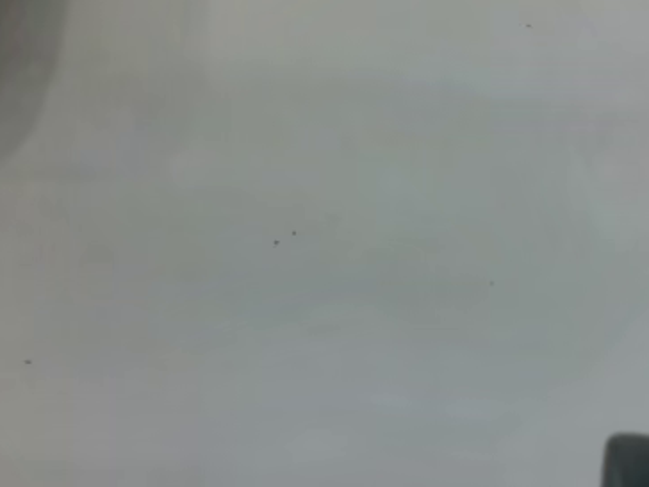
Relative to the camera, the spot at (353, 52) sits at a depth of 516mm.
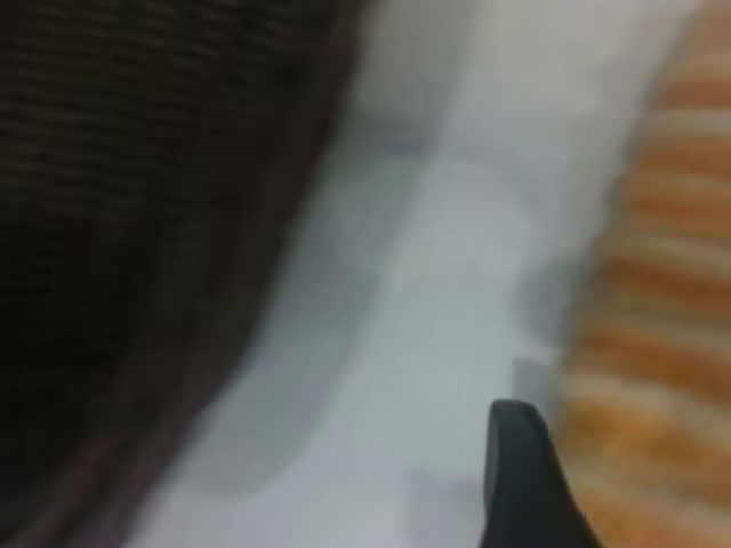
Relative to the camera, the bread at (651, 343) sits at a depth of 168mm.
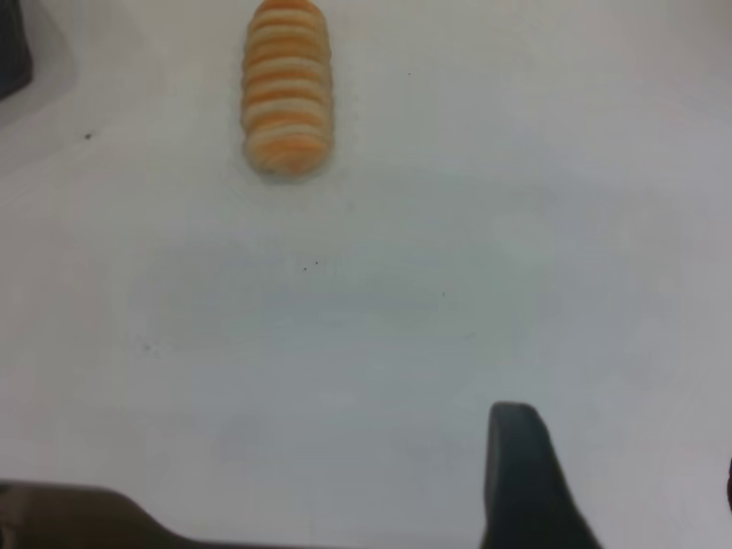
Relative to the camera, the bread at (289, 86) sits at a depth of 482mm.
